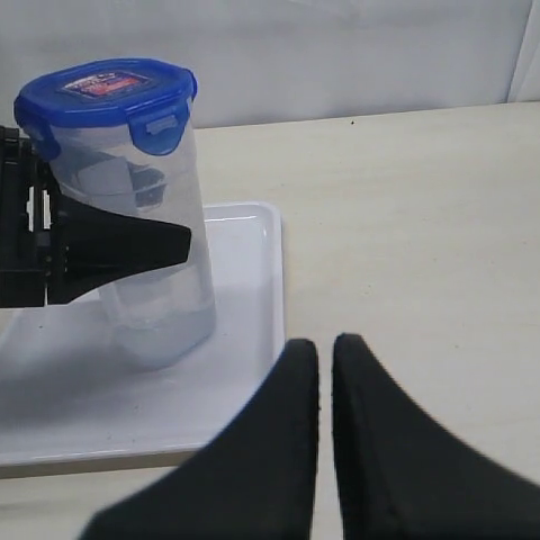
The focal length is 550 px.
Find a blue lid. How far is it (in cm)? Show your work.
Position in the image: (147, 95)
Edges: (14, 113), (188, 104)
Size in the image = sqrt((188 - 14)^2 + (113 - 104)^2) = 174 px
Physical size: about 8.1 cm
Depth = focal length * physical size / size in the image = 550 * 8.1 / 174 = 25.6 cm
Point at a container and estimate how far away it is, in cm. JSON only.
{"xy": [107, 120], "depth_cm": 25.9}
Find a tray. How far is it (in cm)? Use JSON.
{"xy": [52, 399], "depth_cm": 35.3}
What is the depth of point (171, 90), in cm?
27.5
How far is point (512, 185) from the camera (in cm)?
54.7
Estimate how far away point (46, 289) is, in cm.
26.9
